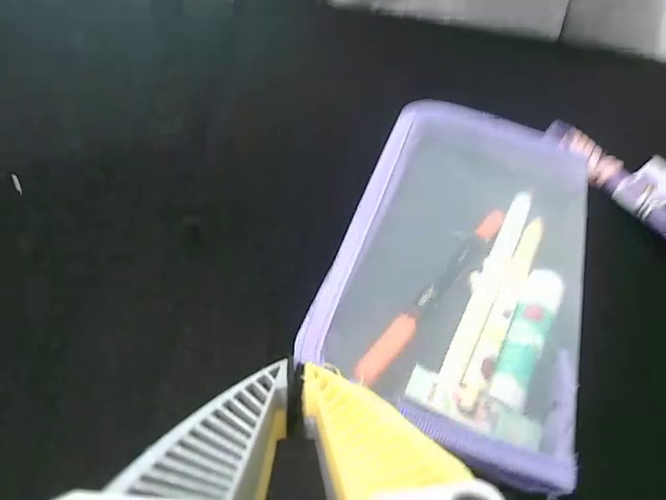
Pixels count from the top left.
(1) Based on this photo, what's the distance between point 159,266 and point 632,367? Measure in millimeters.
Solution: 252 millimeters
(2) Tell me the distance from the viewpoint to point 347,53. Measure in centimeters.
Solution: 35.8 centimeters
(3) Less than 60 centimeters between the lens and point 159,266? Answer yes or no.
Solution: yes
